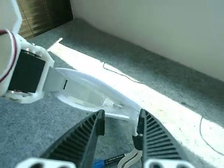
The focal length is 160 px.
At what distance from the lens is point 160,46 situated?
51.1 centimetres

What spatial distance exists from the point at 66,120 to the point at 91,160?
29.7 centimetres

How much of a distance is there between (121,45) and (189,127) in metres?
0.354

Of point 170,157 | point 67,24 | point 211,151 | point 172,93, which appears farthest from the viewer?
point 67,24

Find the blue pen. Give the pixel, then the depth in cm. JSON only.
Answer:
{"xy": [106, 161], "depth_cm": 30.0}

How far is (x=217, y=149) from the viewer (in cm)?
31.6

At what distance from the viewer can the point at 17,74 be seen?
5.22 inches

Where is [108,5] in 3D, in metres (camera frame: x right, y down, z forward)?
(-0.026, -0.275, 0.554)

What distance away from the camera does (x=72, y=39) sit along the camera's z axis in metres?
0.609

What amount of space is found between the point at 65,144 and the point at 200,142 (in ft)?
1.073

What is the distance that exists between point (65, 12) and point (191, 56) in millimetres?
555

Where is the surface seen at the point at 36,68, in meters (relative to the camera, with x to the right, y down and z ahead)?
(-0.071, -0.014, 0.143)

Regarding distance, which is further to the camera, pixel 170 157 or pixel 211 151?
pixel 211 151

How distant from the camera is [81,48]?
1.869ft

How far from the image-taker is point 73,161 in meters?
0.078

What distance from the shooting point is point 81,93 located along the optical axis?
0.635 ft

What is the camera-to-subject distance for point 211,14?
0.363 m

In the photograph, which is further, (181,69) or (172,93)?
(181,69)
